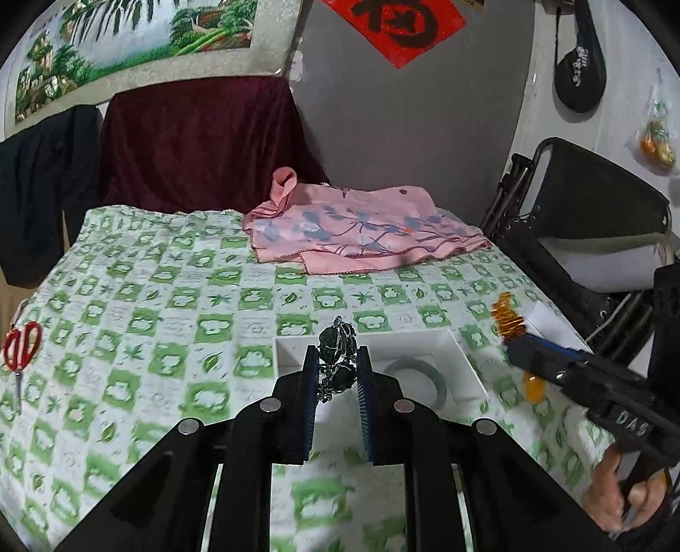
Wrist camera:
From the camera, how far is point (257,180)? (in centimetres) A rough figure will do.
49

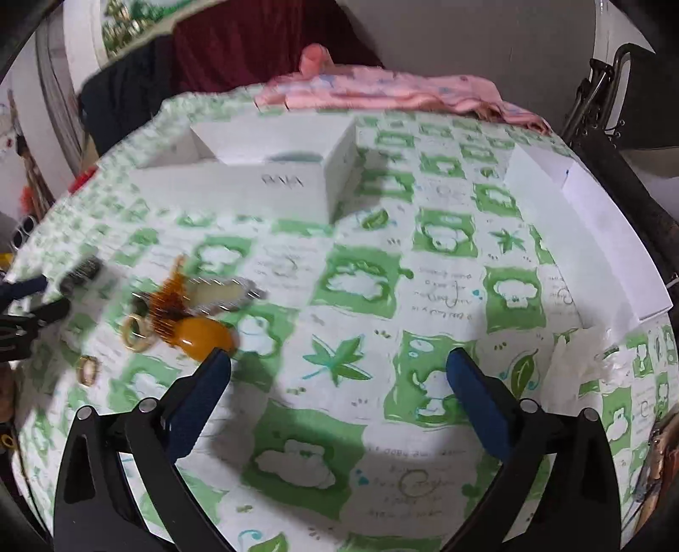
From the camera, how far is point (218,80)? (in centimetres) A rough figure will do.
48

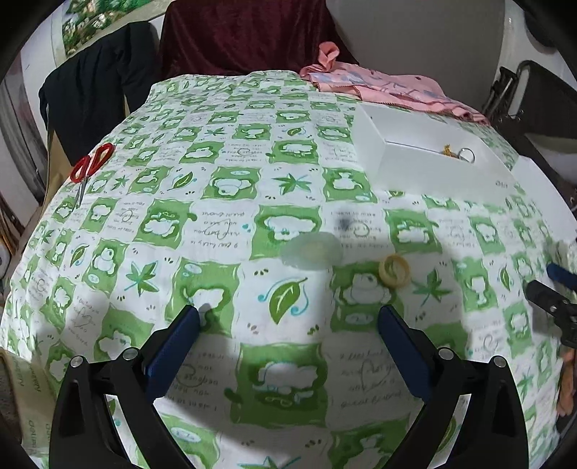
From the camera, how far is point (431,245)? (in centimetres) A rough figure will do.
14

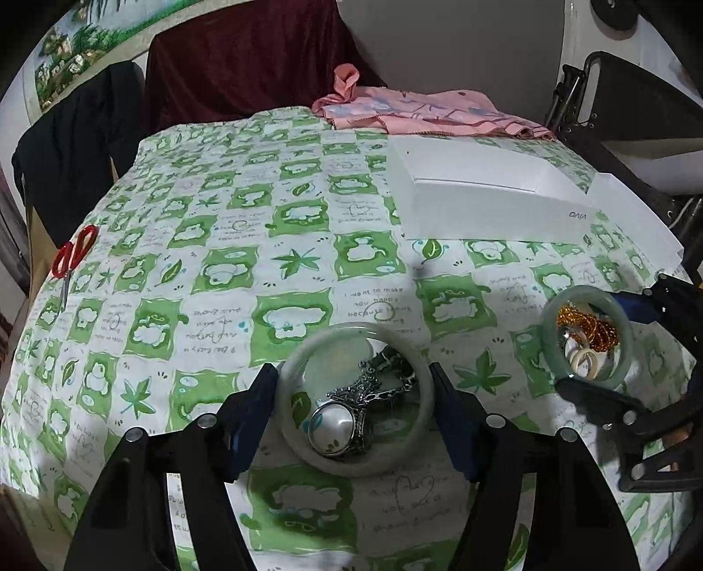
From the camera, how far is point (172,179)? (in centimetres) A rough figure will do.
27

